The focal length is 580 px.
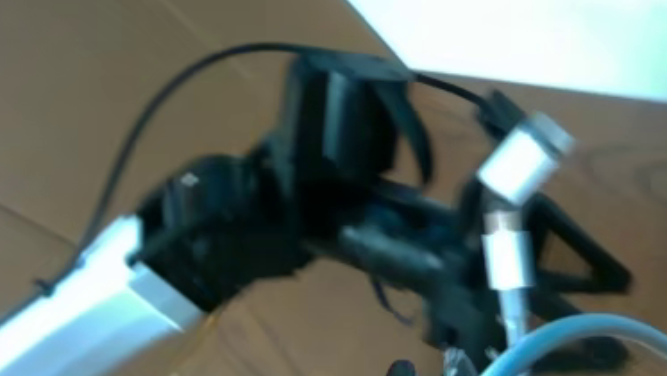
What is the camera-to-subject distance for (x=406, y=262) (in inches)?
12.31

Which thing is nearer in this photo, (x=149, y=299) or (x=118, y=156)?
(x=149, y=299)

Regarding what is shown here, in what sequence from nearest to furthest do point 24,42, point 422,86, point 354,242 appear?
point 354,242
point 24,42
point 422,86

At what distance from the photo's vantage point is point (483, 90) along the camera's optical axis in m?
0.929

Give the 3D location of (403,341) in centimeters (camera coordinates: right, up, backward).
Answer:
(9.1, -19.7, -73.8)

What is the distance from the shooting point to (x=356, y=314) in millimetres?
833

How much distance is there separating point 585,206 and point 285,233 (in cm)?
46.0

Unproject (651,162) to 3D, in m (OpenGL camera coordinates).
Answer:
(0.364, 0.030, -0.621)

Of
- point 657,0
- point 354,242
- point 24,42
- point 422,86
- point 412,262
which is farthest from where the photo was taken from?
point 422,86

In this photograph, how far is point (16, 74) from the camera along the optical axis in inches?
35.20

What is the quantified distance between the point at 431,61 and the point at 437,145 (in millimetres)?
185

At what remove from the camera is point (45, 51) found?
35.43 inches

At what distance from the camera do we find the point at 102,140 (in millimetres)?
959

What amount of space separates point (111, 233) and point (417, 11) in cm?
69.1

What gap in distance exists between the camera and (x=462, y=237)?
299 millimetres

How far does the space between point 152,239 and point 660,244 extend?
49.2 centimetres

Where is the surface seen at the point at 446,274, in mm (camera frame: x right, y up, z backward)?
(58, -44, -291)

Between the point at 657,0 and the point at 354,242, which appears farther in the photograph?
the point at 657,0

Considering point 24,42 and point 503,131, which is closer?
point 503,131

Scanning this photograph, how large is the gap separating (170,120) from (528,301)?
2.707 ft

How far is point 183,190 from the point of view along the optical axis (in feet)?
1.099

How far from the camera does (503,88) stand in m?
0.898

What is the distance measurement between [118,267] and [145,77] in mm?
698
